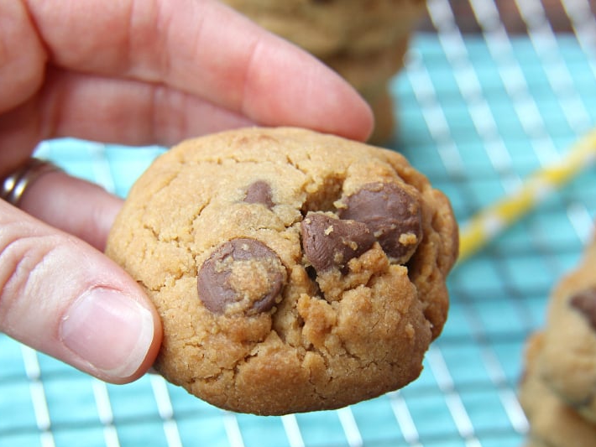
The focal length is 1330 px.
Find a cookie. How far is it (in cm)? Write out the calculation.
Location: (289, 266)
Edges: (112, 234), (445, 298)
Apparent size = √((445 - 112)² + (298 - 234)²) = 339 px
Physical size ≈ 5.5 cm
Depth = focal length · physical size / apparent size = 1330 · 5.5 / 339 = 21.6 cm
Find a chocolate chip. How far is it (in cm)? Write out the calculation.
Location: (241, 278)
Edges: (196, 288), (284, 268)
Apparent size = √((284 - 196)² + (288 - 268)²) = 90 px
Physical size ≈ 1.4 cm
Depth = focal length · physical size / apparent size = 1330 · 1.4 / 90 = 20.7 cm
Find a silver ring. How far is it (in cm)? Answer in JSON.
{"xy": [23, 179], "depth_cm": 27.6}
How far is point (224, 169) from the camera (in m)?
0.225
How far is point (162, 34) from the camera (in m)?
0.271
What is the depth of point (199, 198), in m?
0.221
